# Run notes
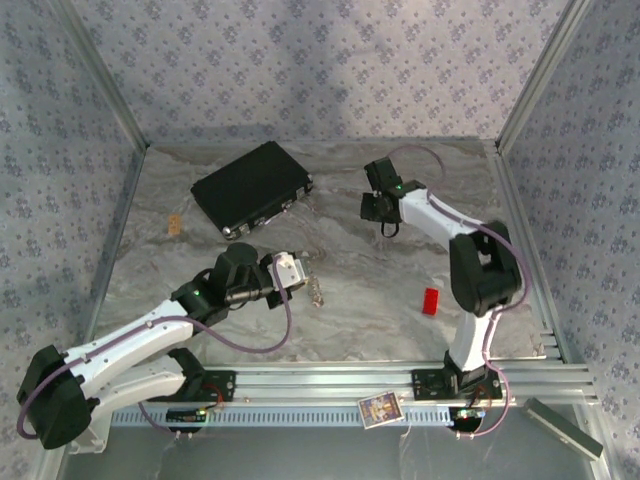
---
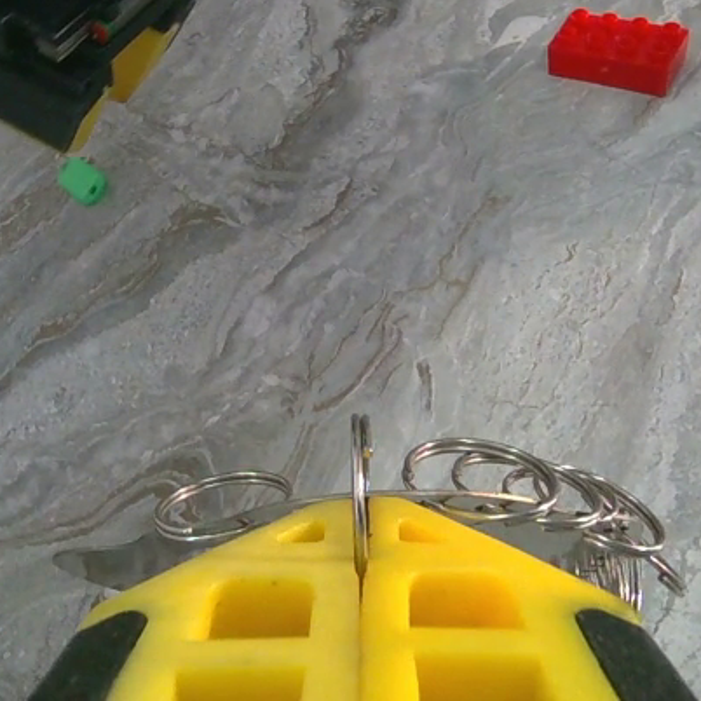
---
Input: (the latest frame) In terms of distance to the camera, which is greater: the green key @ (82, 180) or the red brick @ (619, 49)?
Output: The green key.
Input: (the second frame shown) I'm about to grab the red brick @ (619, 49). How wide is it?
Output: About 3.5 centimeters.
